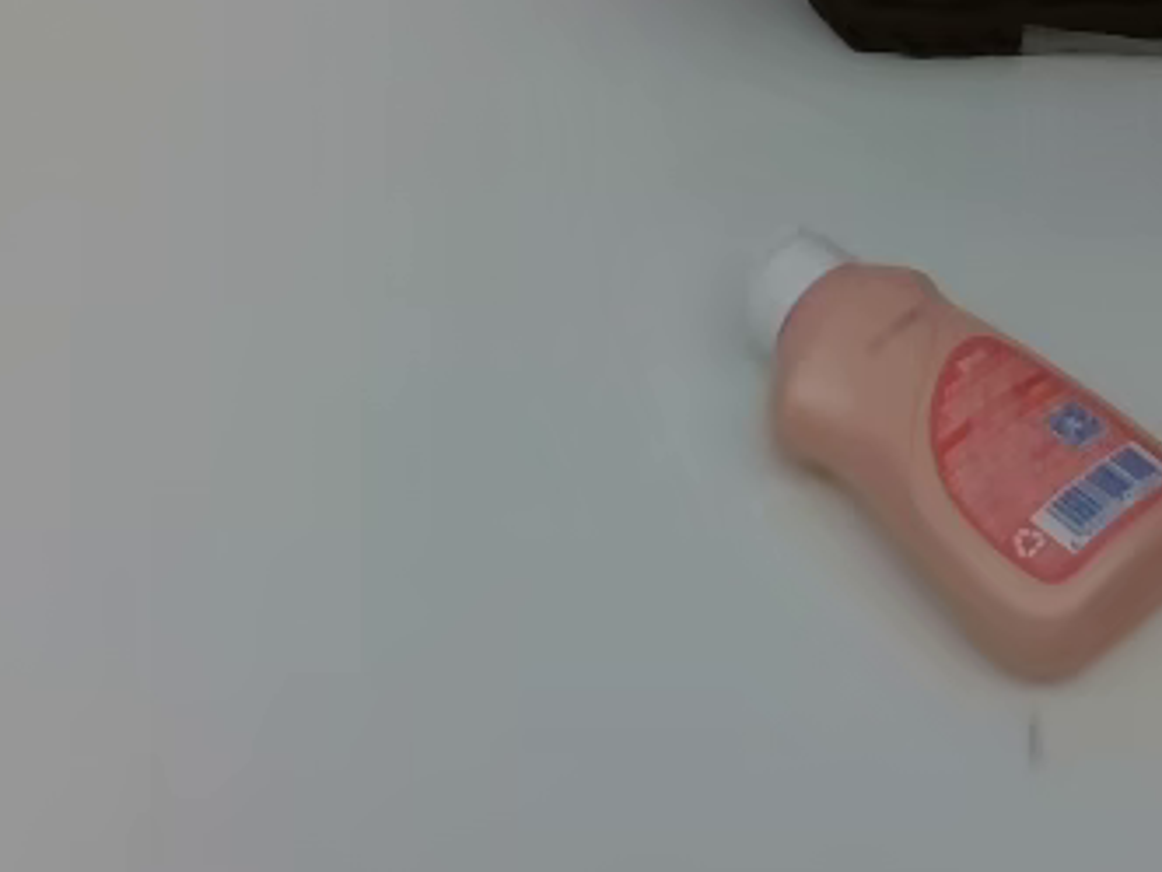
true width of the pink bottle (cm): 4.8
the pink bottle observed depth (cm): 40.6
